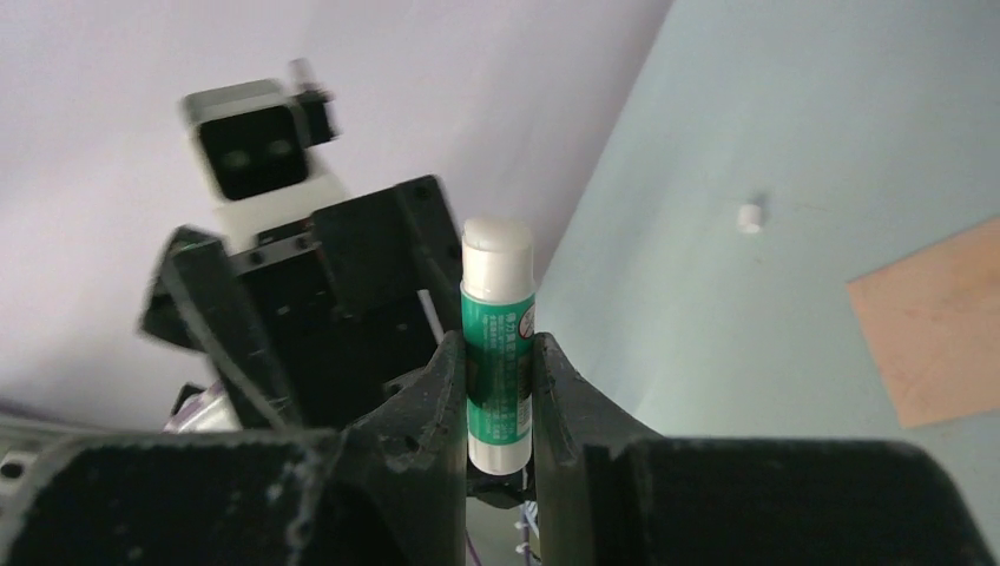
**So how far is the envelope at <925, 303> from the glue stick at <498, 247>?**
360 millimeters

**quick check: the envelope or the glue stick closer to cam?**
the glue stick

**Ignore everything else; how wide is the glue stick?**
17 millimeters

